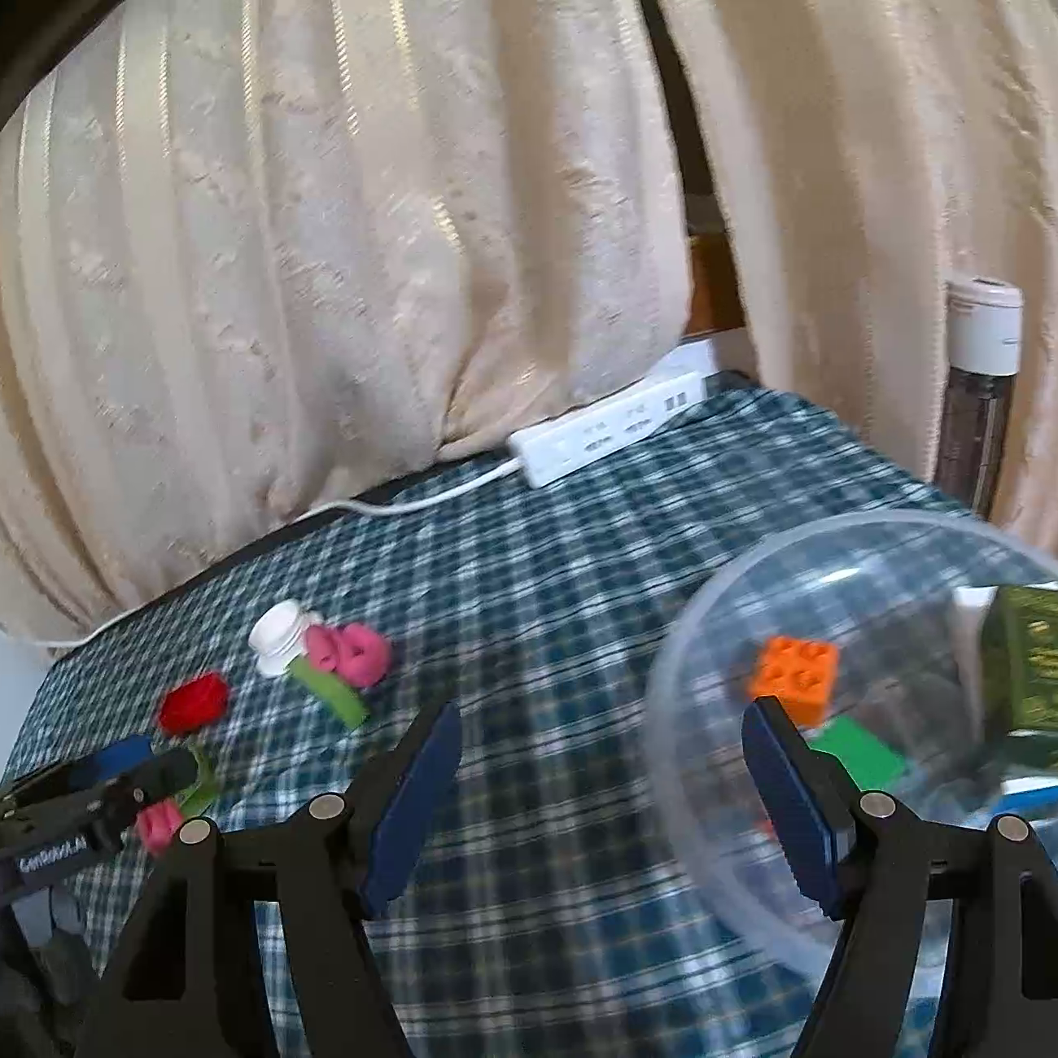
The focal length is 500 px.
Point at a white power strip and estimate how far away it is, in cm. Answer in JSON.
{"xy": [550, 449], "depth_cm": 40.4}
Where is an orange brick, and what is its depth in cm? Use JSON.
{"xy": [794, 670], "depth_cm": 19.6}
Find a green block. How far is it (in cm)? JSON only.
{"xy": [876, 769], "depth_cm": 14.2}
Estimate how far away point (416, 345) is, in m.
0.378
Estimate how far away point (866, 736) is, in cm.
15.2
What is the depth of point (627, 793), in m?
0.193
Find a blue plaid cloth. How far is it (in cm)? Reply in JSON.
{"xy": [550, 924], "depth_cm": 15.5}
